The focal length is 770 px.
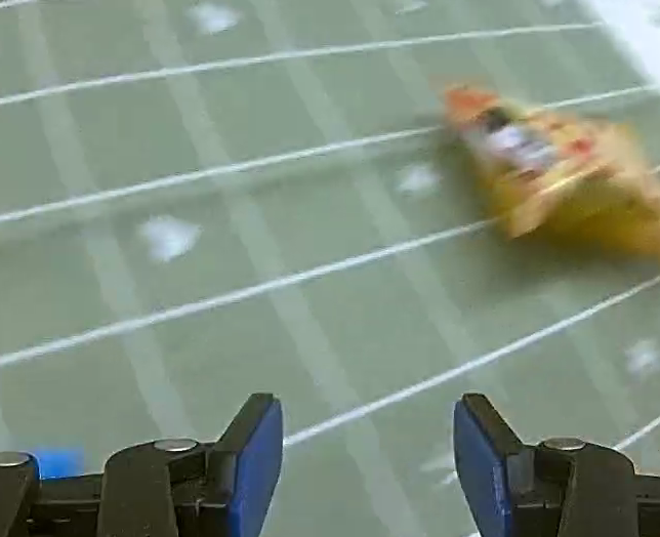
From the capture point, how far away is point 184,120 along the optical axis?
0.267 meters

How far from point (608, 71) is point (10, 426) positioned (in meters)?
0.327

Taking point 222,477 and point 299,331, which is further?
point 299,331

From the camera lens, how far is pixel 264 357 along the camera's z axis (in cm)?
23.1

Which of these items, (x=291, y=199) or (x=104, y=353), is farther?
(x=291, y=199)

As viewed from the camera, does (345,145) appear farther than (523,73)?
No

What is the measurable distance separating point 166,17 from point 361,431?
177 millimetres

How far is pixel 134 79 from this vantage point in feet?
0.884

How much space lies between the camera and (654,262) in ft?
1.011

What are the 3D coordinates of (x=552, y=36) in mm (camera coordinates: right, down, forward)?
(115, -119, 372)

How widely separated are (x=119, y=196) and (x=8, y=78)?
6.4 cm

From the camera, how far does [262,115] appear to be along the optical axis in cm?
28.0

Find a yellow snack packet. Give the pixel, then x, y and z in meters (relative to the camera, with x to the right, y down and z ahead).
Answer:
(569, 175), at (0.086, -0.033, 0.267)

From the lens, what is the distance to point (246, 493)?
10.6cm

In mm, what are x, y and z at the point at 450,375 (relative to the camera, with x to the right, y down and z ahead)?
(39, 35, 249)

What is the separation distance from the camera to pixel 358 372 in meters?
0.239

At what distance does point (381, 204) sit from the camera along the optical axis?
0.277 meters

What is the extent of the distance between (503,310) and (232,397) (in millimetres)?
105
